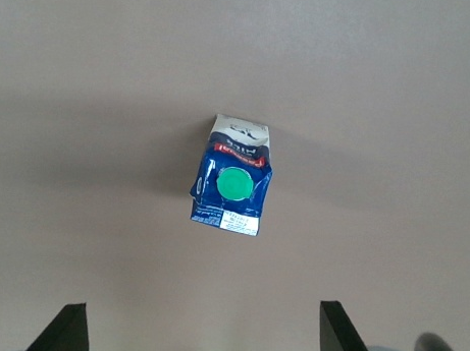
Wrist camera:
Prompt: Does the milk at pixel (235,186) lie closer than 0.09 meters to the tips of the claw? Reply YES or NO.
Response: NO.

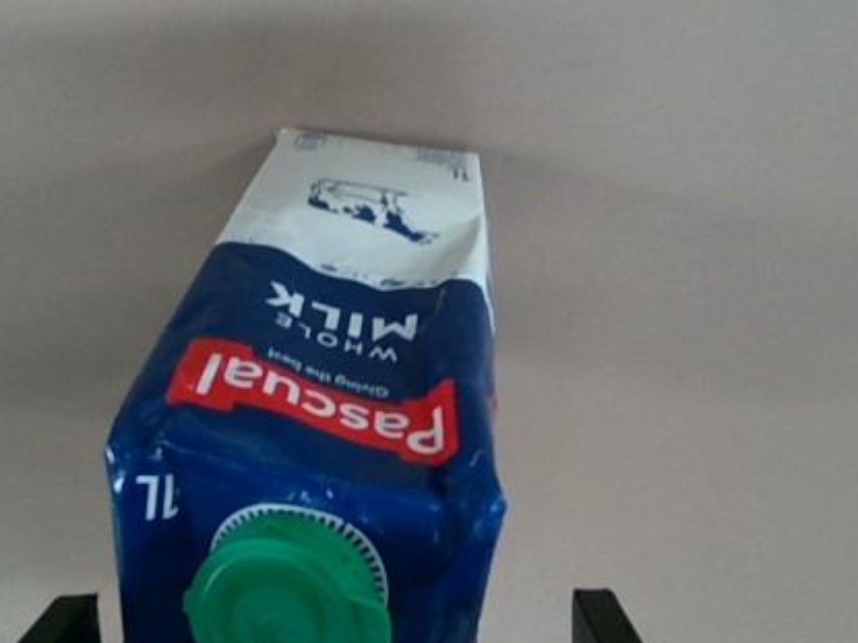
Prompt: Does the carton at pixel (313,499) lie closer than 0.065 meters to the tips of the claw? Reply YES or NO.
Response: YES.

